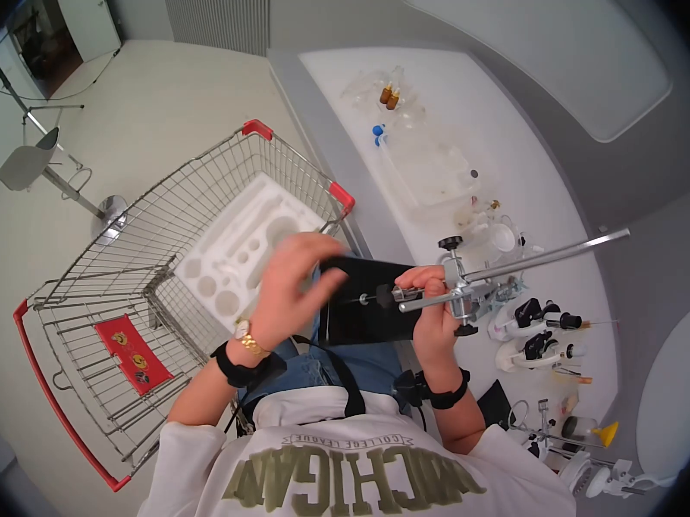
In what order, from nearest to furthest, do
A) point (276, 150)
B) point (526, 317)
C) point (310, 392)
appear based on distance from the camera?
point (310, 392) < point (526, 317) < point (276, 150)

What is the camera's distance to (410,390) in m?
0.343

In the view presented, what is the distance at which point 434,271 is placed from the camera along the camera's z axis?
0.844 feet

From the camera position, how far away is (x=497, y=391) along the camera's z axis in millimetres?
652

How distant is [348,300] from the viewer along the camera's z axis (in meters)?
0.421

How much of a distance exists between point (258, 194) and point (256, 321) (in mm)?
603

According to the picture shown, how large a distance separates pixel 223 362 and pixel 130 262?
676 mm

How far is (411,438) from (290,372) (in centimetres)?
28.2

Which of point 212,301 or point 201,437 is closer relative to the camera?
point 201,437

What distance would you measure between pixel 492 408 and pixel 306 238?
0.792m

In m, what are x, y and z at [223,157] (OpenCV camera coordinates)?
(-0.369, -0.310, 0.711)

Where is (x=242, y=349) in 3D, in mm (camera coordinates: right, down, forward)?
(-125, 112, 297)

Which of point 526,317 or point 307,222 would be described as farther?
point 307,222

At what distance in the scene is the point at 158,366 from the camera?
639mm

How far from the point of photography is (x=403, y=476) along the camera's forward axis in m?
0.173

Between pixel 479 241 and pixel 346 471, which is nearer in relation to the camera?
pixel 346 471

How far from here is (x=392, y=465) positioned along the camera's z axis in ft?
0.616

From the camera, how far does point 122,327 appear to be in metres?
0.611

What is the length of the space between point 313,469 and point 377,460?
6.0cm

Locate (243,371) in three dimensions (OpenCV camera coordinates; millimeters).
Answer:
(-127, 143, 299)

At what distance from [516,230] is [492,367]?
16.20 inches

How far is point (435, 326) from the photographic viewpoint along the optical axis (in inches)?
10.11

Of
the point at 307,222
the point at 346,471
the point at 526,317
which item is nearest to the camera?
the point at 346,471
